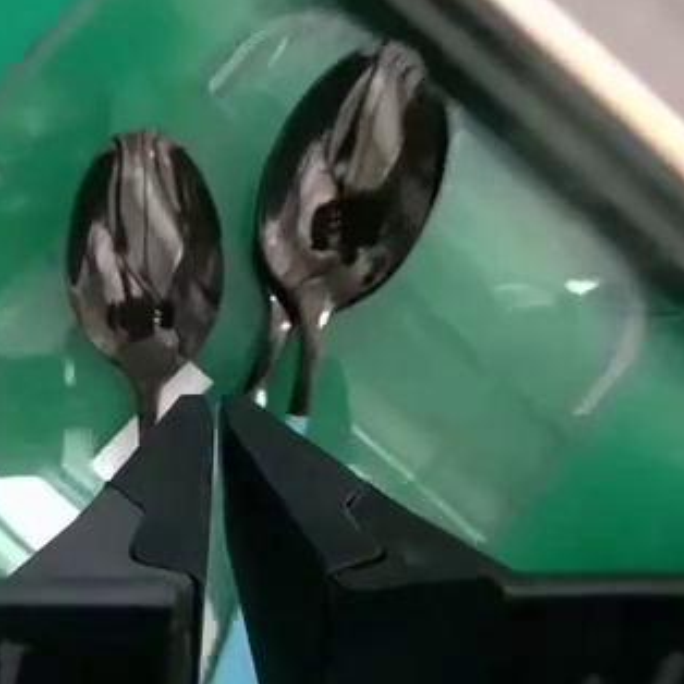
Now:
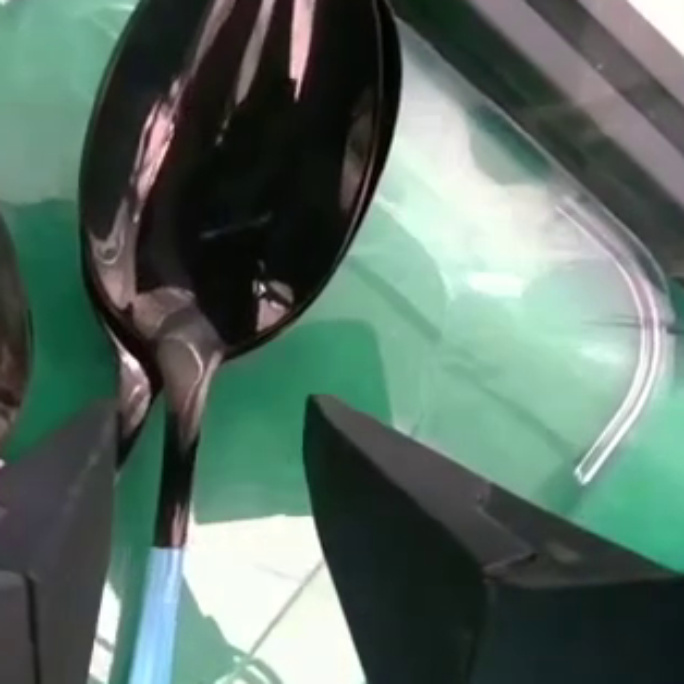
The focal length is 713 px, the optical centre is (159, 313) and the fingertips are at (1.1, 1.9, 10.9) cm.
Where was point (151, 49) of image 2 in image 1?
[304, 127]
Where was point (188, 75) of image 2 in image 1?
[328, 146]
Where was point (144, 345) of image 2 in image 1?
[286, 291]
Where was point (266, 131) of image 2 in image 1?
[373, 178]
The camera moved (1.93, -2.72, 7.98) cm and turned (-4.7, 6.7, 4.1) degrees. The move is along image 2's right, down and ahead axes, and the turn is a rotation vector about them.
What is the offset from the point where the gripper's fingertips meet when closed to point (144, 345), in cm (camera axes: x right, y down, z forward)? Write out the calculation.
Match in image 1: (286, 291)
Lens distortion: small
Corrected for the turn = (286, 291) rotated by (4.7, -6.7, -4.1) degrees = (198, 227)
Disparity in y = 227 - 345 = -118 px
Pixels from centre = 227 - 313 = -86 px
Depth = (focal length * move down - pixels from centre * move ahead) / disparity = (713 * (-2.72) - (-86) * 7.98) / (-118) = (-1939.36 - (-686.28)) / (-118) = -1253.08 / (-118) = 10.6 cm
Right of the camera = (x - centre x) * depth / focal length = (144 - 159) * 10.6 / 713 = -0.2 cm
Down from the camera = (y - centre y) * depth / focal length = (345 - 313) * 10.6 / 713 = 0.5 cm
Offset = (right, down, depth) - fingertips = (-0.2, 0.5, 10.6) - (1.1, 1.9, 10.9) = (-1.3, -1.4, -0.3) cm
Would closing now pinch that exact spot? maybe
